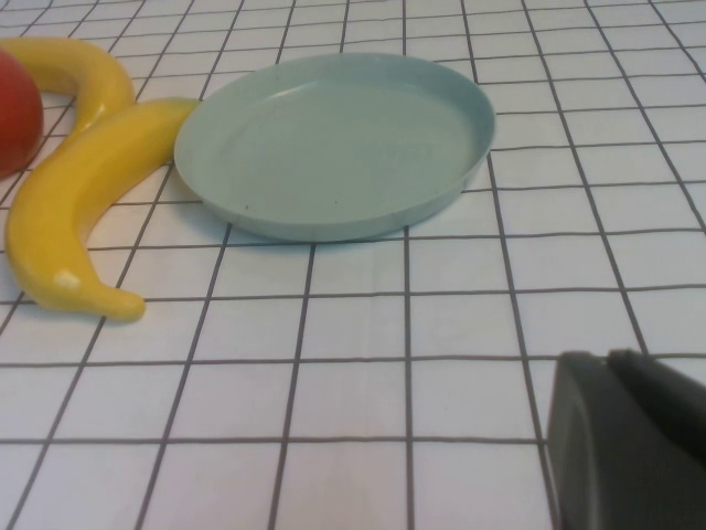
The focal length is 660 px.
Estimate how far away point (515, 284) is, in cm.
31.4
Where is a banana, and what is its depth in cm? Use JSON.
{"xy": [64, 195], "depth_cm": 33.3}
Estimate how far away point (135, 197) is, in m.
0.39
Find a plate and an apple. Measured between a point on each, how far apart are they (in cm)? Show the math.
Plate: pixel (342, 146), depth ≈ 40.5 cm
Apple: pixel (20, 102), depth ≈ 39.5 cm
Gap across the image ≈ 19.1 cm
Depth gap = 40.5 - 39.5 = 1.0 cm
Total distance = √(gap across the image² + depth gap²) = √(19.1² + 1.0²) = 19.1 cm
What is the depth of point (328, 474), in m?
0.25
